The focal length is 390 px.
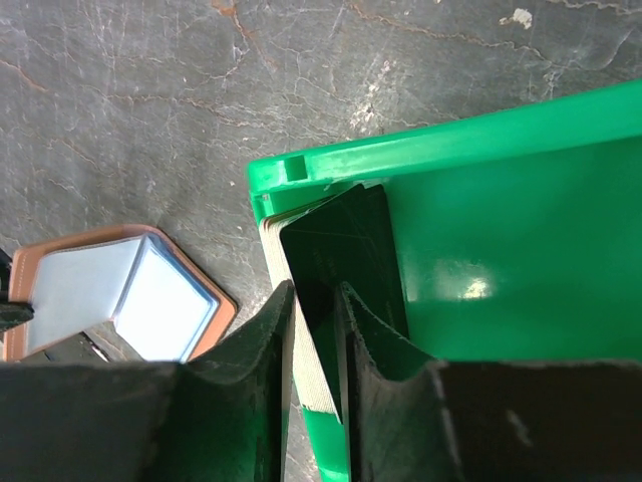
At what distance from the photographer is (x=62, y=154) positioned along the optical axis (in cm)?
28.9

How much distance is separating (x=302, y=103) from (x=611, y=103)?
5.37 inches

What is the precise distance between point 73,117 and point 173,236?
0.112 metres

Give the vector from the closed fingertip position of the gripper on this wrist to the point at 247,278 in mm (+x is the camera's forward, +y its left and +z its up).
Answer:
(91, 42, -5)

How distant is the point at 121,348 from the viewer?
0.329 meters

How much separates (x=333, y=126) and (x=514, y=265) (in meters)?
0.103

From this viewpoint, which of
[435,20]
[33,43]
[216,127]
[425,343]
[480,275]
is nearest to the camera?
[435,20]

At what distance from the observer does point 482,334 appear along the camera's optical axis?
0.184 metres

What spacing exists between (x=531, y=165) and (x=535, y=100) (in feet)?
0.079

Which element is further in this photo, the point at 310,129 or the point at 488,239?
the point at 310,129

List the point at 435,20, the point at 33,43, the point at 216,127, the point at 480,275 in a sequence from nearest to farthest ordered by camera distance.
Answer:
the point at 435,20
the point at 480,275
the point at 216,127
the point at 33,43

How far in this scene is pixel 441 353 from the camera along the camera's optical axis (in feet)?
0.642

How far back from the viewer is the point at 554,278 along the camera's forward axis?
163 mm

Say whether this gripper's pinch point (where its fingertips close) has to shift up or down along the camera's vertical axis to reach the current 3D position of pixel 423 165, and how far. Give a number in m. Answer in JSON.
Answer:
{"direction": "up", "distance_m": 0.037}

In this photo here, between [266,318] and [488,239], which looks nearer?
[266,318]

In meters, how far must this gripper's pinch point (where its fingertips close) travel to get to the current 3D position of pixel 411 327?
0.074

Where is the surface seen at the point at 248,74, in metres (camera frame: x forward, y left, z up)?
(0.201, 0.036, 0.086)

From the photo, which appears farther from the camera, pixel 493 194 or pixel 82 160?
pixel 82 160

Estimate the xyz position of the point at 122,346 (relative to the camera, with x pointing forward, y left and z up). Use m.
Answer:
(0.328, 0.165, -0.088)

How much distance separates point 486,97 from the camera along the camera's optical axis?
0.511 ft

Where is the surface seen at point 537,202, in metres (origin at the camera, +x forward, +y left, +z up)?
(0.158, -0.088, 0.016)

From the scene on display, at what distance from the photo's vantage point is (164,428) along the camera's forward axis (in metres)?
0.031

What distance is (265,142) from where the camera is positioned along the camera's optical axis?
20.7 centimetres

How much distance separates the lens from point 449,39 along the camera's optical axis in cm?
15.6

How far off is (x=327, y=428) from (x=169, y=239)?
0.543 ft

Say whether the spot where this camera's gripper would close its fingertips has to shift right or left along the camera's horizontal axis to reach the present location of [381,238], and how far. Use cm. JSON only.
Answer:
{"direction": "right", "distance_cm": 3.0}

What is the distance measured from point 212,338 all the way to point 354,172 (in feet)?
0.636
